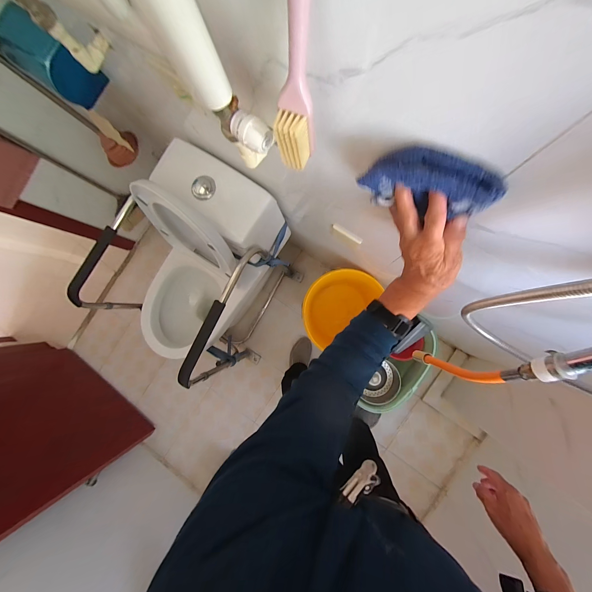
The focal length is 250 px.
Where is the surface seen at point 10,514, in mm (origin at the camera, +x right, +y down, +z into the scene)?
(-931, 711, 814)

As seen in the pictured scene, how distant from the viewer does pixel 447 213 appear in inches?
11.34

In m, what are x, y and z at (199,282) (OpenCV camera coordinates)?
(-0.433, -0.059, 1.123)

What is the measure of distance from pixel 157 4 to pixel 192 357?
0.646 meters

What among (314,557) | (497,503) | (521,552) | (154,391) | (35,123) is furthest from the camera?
(154,391)

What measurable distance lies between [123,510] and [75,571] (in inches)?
8.36

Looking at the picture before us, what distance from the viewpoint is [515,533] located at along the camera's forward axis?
39.8cm

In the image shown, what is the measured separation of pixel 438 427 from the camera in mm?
1160

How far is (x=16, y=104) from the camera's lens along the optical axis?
2.406ft

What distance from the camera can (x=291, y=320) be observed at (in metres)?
1.301

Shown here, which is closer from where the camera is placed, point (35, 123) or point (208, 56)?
point (208, 56)

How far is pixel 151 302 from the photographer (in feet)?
3.192

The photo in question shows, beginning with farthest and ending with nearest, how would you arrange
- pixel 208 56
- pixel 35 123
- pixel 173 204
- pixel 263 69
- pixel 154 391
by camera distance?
pixel 154 391
pixel 35 123
pixel 173 204
pixel 263 69
pixel 208 56

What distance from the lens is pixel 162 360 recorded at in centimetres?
142.6

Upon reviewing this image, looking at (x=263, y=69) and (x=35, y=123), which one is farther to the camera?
(x=35, y=123)

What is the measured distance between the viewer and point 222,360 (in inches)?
40.87

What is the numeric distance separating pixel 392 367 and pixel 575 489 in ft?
1.858

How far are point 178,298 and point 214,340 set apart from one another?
234 millimetres

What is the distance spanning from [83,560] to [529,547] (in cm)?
156.0

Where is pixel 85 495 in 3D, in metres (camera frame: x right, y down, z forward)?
(-0.864, 0.817, 1.023)

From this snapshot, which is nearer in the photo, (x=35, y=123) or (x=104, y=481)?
(x=35, y=123)

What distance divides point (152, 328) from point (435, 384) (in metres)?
1.251

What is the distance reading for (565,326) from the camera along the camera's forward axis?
1.227 ft
